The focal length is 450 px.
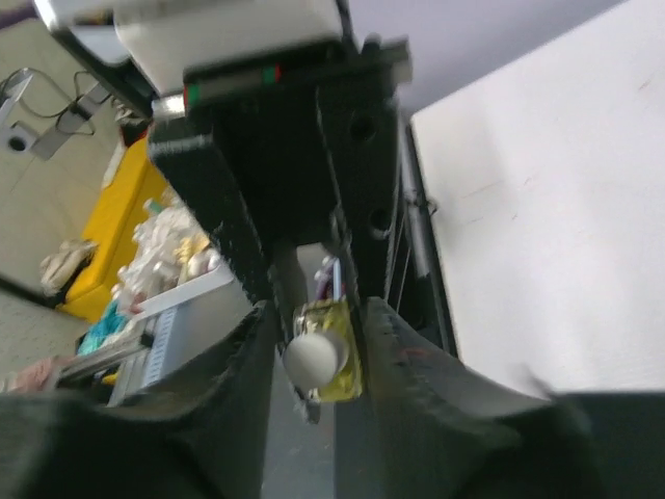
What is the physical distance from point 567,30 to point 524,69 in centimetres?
10.1

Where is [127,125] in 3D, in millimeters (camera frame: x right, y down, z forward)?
(-1434, -866, 3102)

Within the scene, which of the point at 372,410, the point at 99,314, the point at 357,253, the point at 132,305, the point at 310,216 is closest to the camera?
the point at 357,253

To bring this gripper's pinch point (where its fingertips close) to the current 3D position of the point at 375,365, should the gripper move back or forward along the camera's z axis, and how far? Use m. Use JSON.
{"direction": "back", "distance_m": 0.031}

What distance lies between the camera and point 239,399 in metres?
0.083

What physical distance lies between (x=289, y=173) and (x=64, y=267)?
2465mm

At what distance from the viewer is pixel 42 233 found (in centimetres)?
241.9

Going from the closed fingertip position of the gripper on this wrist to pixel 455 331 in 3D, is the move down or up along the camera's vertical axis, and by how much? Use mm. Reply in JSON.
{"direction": "down", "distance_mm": 62}

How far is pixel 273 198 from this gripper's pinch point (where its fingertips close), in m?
0.044

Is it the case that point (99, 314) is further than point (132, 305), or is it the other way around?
point (99, 314)

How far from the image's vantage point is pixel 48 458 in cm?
3.2

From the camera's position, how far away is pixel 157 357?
72.1 cm

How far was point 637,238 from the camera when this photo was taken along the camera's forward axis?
1.301 ft

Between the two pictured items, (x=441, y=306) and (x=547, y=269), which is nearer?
(x=547, y=269)

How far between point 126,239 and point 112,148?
101.5cm

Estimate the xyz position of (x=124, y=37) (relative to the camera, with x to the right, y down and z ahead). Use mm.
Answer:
(-57, -58, 121)

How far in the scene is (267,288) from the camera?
0.160 metres

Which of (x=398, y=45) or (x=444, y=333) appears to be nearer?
(x=398, y=45)

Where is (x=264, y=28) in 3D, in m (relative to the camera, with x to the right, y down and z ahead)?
(-0.019, -0.061, 0.123)

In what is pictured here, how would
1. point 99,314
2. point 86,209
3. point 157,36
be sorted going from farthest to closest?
point 86,209 > point 99,314 > point 157,36

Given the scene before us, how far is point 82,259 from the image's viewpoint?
90.17 inches

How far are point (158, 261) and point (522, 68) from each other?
0.633 metres

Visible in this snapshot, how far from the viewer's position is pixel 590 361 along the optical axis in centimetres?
36.3

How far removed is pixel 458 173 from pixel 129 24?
0.498 metres

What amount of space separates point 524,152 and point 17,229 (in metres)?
2.601

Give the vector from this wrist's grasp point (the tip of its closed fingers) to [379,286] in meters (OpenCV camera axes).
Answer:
(0.020, -0.006, 0.006)

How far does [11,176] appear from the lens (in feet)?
7.841
